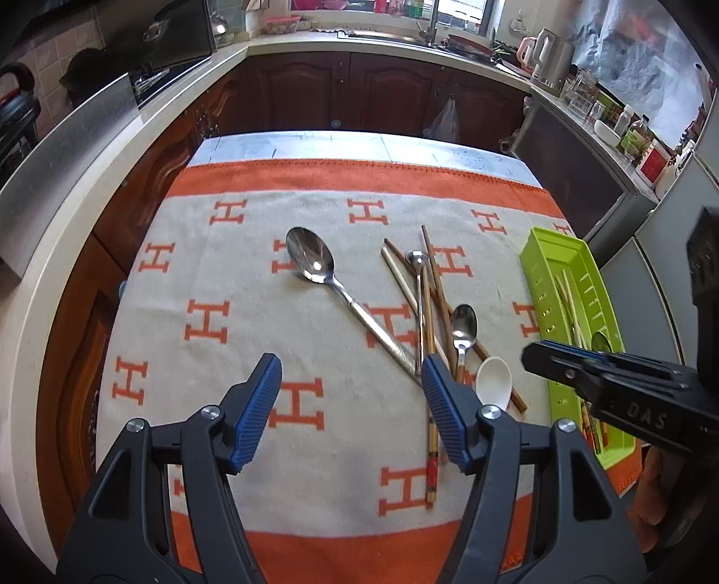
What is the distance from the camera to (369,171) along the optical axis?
37.9 centimetres

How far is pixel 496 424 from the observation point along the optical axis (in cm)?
6.8

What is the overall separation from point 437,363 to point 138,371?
10.53 inches

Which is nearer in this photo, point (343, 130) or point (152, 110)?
point (152, 110)

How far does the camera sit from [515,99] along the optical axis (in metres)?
0.79

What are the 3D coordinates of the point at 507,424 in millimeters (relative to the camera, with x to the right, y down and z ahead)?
(48, 44, 68)

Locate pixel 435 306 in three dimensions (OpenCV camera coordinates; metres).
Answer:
(0.084, 0.024, 0.270)

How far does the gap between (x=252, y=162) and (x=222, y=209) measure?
0.342 ft

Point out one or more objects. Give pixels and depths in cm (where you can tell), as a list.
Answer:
- bright kitchen window (454, 9)
- large shiny steel spoon (312, 260): 26.9 cm

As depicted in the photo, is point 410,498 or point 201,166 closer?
point 410,498

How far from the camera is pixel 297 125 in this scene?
91.5 cm

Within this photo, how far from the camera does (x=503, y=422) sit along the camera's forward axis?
0.225ft

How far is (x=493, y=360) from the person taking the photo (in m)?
0.23

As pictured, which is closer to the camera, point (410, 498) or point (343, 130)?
point (410, 498)

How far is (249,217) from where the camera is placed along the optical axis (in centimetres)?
31.4

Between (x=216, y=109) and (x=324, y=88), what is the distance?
0.42 meters

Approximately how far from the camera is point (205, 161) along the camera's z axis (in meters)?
0.38

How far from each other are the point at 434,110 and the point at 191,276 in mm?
1024
